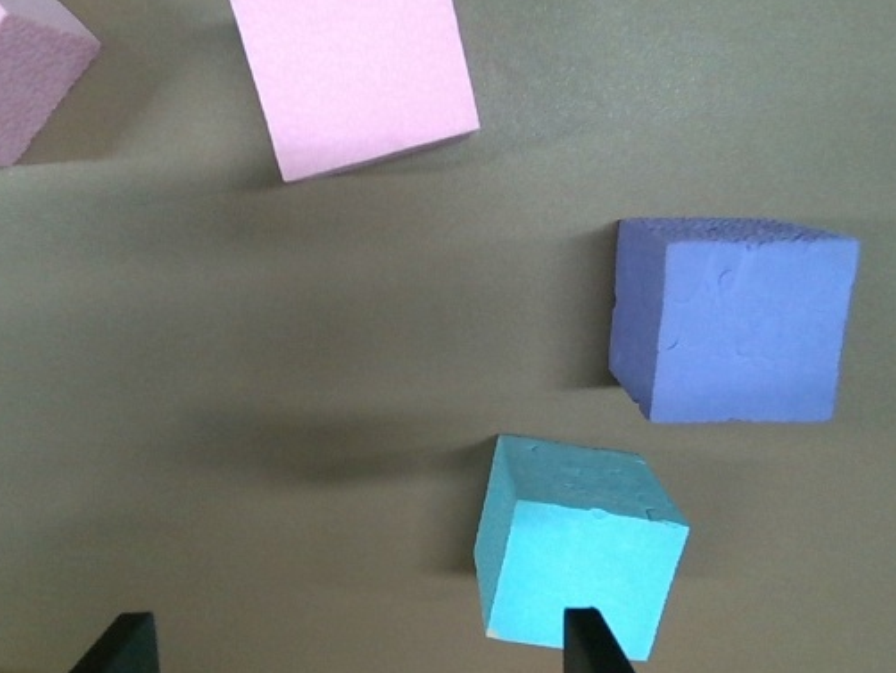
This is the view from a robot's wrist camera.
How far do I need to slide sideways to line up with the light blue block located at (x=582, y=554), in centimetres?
Best guess: 7.3cm right.
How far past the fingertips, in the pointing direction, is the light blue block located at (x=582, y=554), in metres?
Looks like 0.075m.
